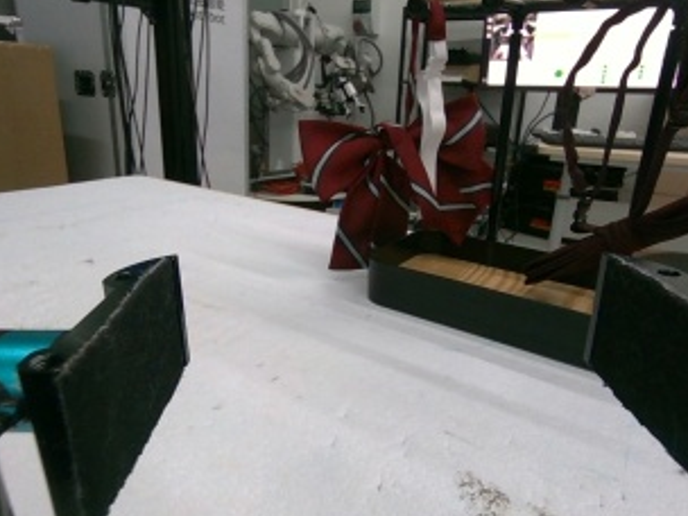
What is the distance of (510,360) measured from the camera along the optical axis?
26.1cm

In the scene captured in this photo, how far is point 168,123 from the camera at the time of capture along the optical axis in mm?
1438

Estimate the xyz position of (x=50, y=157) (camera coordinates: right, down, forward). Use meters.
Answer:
(-1.093, -0.376, 1.807)

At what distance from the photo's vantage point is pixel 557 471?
0.609 ft

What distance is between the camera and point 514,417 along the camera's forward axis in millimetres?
216

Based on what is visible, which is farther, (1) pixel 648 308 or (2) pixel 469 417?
(2) pixel 469 417

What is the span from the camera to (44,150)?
1783 millimetres

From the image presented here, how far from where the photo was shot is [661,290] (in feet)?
0.269

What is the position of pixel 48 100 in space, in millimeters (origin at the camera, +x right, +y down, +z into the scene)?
(-1074, -572, 1761)

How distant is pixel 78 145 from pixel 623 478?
2.464 meters

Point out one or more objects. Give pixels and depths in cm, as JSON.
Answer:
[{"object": "tray", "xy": [485, 308], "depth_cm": 27.9}]

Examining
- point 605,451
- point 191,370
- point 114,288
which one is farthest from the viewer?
point 191,370

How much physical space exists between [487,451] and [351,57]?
3325 millimetres

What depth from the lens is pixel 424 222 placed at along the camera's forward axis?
33.2cm

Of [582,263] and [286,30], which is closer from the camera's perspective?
[582,263]

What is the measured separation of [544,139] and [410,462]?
144.0 cm

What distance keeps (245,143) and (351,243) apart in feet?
7.673

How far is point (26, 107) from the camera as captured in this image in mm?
1705
